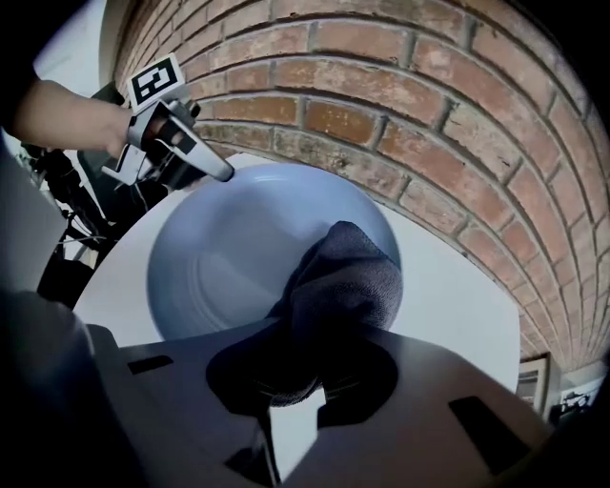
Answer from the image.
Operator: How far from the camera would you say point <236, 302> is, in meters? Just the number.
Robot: 0.133
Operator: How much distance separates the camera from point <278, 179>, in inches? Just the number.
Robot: 7.6
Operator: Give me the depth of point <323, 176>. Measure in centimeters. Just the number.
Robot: 19.0
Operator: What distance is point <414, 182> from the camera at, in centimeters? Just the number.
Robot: 17.1
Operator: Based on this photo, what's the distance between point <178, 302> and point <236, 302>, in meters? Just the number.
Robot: 0.063
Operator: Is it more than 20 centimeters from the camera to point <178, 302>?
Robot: Nope
